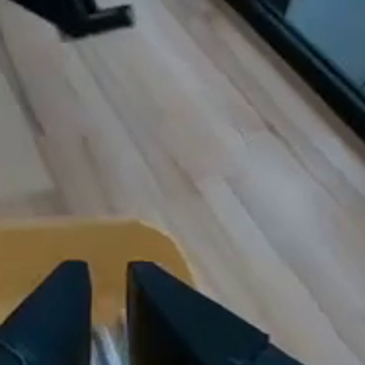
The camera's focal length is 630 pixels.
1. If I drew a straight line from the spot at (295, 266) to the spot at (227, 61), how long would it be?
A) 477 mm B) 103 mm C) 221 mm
C
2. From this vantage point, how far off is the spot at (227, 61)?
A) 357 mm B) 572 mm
B
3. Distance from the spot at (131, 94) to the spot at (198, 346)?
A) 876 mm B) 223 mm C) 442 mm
C
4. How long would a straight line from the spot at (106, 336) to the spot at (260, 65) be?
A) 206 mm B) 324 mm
B
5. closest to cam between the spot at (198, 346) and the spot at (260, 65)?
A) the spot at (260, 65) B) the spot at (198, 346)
B
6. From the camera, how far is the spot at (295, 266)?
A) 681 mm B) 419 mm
B
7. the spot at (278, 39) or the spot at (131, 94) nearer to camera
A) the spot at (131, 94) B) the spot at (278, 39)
A
